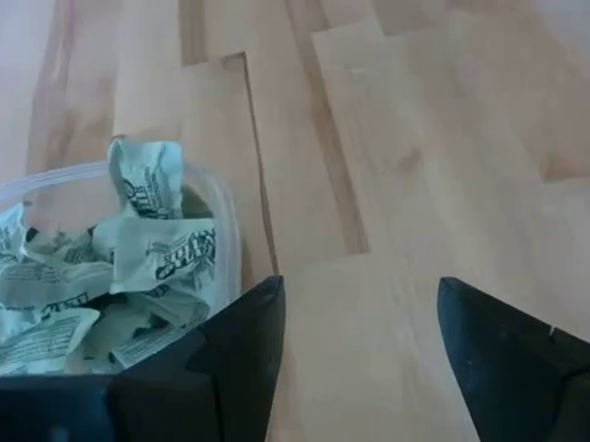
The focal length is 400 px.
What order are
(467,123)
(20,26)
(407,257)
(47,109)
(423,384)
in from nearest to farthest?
(423,384), (407,257), (467,123), (47,109), (20,26)

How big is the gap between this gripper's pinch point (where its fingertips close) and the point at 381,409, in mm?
70

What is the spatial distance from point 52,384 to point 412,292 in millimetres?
151

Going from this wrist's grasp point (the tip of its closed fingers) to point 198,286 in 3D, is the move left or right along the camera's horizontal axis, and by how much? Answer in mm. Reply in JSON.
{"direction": "left", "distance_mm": 54}

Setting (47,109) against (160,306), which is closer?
(160,306)

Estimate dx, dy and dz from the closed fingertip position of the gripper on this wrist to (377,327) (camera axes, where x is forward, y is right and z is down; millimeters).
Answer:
(57, 16, 25)

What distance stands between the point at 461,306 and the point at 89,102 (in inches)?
10.40

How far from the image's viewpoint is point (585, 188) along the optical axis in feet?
0.565

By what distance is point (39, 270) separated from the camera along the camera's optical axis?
6.10 inches

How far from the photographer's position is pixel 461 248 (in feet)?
0.566

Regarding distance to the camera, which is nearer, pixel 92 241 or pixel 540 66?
pixel 92 241

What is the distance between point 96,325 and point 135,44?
21.1 centimetres

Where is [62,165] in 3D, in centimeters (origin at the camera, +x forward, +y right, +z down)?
(24.6, -13.7, -3.3)

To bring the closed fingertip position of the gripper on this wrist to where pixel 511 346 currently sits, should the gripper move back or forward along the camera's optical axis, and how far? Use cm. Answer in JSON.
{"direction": "back", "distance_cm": 4.0}

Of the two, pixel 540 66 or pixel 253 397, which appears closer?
pixel 253 397

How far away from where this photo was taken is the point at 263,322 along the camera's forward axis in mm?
81

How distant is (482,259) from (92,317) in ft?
0.507

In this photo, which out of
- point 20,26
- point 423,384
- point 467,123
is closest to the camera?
point 423,384

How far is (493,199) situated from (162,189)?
14.6 cm

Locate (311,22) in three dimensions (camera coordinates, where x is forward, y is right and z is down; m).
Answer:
(0.259, 0.011, -0.129)

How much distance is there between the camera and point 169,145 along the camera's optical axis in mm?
160

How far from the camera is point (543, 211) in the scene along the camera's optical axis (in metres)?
0.172

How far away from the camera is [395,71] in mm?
226

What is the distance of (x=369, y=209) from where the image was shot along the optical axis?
191mm

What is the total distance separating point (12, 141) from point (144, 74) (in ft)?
0.300

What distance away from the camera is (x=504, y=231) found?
0.563ft

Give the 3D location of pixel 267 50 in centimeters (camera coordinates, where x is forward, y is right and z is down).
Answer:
(25.5, -1.7, -10.8)
